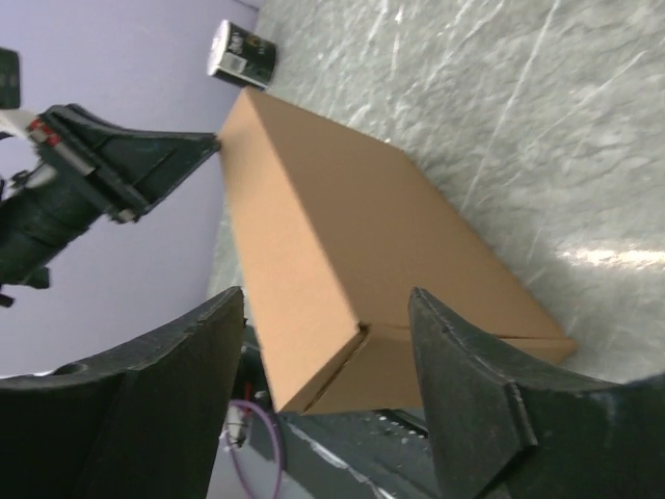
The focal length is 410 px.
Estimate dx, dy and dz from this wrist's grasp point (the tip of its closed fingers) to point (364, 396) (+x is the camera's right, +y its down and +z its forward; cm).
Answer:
(1.7, 5.8, 6.0)

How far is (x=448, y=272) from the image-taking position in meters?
0.254

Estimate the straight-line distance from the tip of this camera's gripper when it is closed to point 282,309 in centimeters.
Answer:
6.8

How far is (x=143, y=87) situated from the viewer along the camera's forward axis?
81.8 centimetres

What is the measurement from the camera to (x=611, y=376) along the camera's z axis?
0.816 ft

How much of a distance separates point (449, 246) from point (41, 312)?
0.751 m

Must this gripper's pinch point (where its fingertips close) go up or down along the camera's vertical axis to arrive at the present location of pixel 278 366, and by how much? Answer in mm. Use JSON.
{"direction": "down", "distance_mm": 39}

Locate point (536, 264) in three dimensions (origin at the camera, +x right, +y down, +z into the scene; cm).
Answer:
(14.4, 1.3, 29.9)

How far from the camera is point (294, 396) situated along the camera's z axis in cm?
18.5

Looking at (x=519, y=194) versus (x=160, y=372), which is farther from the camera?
(x=519, y=194)

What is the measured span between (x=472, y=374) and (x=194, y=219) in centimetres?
86.3

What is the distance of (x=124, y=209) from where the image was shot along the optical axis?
0.319 metres

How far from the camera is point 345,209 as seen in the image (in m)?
0.248

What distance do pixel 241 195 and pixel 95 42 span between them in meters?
0.721

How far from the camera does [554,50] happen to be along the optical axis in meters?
0.318

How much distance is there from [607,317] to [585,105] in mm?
151

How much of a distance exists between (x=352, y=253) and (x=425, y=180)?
0.208 m

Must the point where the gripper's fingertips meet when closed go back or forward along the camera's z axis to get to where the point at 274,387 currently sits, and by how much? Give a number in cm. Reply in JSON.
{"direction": "forward", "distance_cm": 4.8}

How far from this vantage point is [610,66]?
28.2cm

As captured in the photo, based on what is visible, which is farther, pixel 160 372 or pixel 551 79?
pixel 551 79

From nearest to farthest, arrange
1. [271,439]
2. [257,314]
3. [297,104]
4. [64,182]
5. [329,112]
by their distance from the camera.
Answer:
[257,314] < [64,182] < [271,439] < [329,112] < [297,104]

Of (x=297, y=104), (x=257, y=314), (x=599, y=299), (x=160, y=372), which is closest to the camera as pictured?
(x=160, y=372)

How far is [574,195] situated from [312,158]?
186 mm

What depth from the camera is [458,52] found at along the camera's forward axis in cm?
40.1

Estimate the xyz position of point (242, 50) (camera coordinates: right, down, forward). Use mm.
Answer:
(-176, -353, 729)

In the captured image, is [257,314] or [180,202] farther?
[180,202]

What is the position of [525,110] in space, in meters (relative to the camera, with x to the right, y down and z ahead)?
(0.150, -0.111, 0.329)
